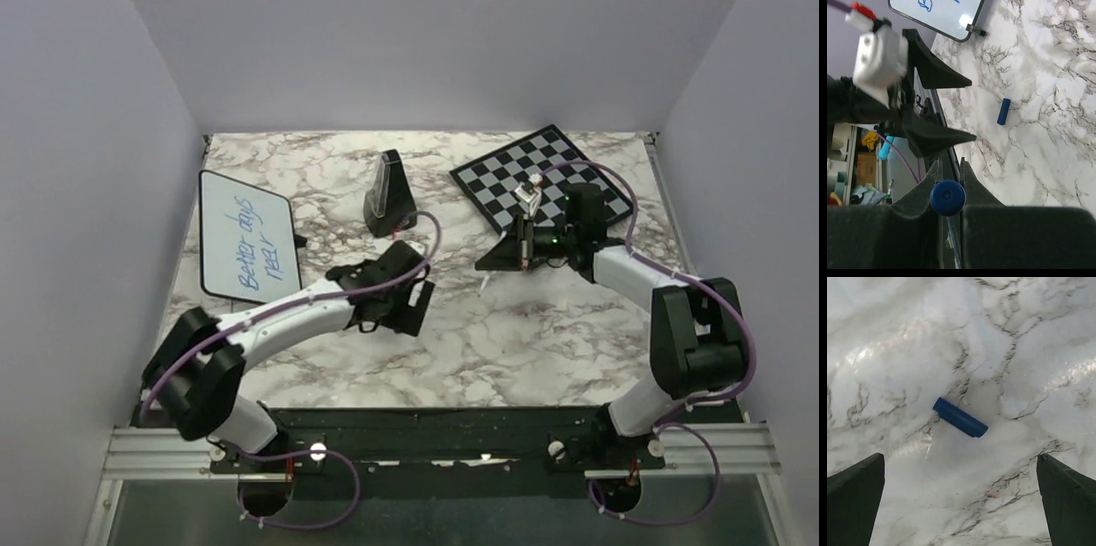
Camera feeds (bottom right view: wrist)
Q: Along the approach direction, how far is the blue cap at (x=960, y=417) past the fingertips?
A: 4.6 centimeters along the approach axis.
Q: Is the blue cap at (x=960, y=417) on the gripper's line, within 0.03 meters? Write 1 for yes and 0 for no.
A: 1
